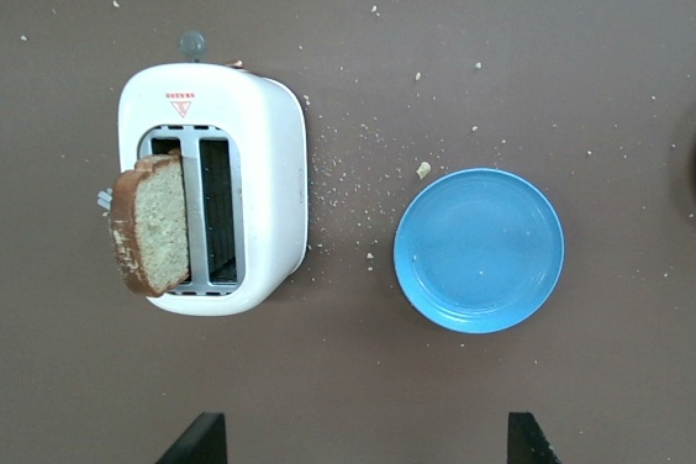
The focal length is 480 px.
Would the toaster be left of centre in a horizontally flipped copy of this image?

No.

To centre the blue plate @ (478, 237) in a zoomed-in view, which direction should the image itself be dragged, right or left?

Left.

